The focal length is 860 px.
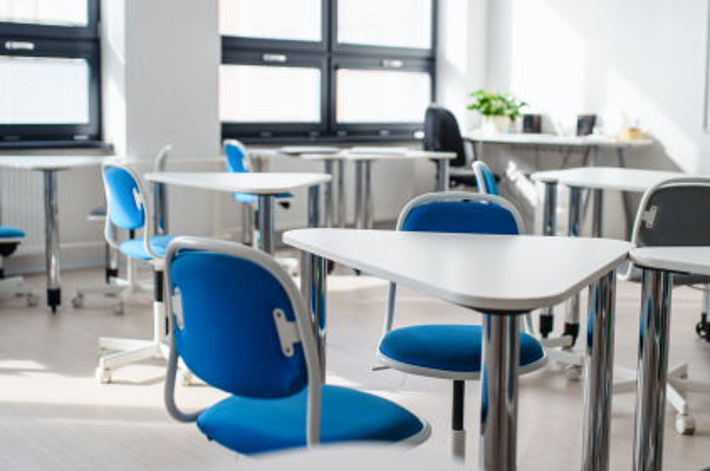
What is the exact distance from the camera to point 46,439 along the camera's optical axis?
2.94 metres

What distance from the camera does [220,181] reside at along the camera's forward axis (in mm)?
3928

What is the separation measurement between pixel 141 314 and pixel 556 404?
2.43 m

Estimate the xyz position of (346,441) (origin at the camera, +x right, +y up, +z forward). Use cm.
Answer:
(-2, -40, 171)

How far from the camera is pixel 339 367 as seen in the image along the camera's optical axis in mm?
3778

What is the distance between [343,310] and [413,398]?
4.97 feet

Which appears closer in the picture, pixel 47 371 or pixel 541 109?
pixel 47 371

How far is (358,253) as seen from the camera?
2160 millimetres

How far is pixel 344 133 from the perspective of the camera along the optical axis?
766 centimetres

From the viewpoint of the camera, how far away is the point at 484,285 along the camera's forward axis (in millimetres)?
1744

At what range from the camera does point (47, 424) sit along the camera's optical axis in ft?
10.1

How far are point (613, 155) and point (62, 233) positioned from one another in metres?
4.37

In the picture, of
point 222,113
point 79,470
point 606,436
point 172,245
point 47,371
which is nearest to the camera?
point 172,245

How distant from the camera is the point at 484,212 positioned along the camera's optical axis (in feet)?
9.27

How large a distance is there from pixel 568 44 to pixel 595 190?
11.2ft

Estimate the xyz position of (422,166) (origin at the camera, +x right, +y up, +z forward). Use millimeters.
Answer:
(623, 639, 7971)

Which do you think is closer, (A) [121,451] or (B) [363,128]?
(A) [121,451]

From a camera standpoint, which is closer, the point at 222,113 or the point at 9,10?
the point at 9,10

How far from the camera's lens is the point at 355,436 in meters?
1.73

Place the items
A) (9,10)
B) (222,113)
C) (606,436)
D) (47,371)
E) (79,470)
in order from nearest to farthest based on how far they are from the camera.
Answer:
(606,436), (79,470), (47,371), (9,10), (222,113)

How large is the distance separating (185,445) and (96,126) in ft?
12.3

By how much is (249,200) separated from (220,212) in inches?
33.1

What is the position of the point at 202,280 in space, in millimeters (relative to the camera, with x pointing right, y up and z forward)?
(-301, -89, 1711)
